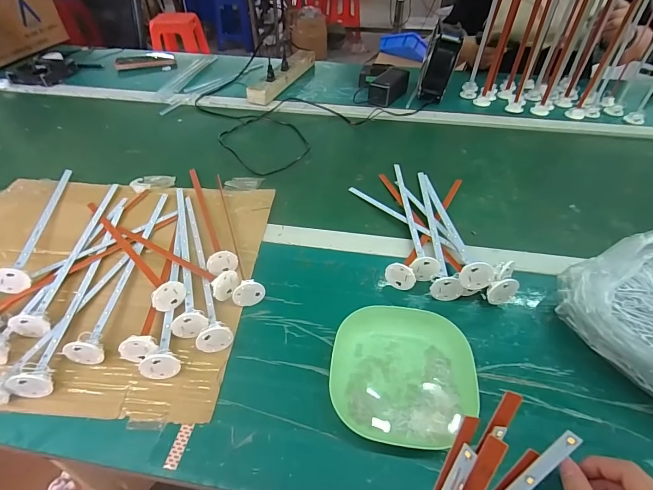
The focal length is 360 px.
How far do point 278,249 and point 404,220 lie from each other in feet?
0.658

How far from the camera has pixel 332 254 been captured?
50.6 cm

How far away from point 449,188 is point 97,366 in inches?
22.61

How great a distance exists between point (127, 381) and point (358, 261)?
307 mm

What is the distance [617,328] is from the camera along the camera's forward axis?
0.347 meters

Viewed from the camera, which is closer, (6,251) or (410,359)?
(410,359)

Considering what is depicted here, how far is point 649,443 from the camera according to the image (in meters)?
0.337

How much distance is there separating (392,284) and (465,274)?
90mm

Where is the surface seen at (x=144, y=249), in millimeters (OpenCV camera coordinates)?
(-256, 7, 501)

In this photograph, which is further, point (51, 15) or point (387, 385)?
point (51, 15)

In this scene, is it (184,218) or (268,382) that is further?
(184,218)

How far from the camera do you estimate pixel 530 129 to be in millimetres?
785

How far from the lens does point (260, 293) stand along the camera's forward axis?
437mm

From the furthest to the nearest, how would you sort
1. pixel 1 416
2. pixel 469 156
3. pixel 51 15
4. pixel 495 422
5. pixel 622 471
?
pixel 51 15, pixel 469 156, pixel 1 416, pixel 622 471, pixel 495 422

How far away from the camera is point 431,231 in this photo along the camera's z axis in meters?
0.526

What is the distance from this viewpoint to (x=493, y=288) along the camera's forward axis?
421 millimetres

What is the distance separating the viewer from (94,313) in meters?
0.434

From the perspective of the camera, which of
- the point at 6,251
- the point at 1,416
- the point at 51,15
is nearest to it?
the point at 1,416

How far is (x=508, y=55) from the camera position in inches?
36.14

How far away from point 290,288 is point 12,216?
1.524 feet

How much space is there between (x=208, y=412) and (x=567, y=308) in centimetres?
41.7

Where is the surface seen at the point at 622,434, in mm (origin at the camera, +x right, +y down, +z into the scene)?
(284, 182, 341)

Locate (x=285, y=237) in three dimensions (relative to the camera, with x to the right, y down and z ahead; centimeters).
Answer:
(-6.1, -1.1, 53.1)
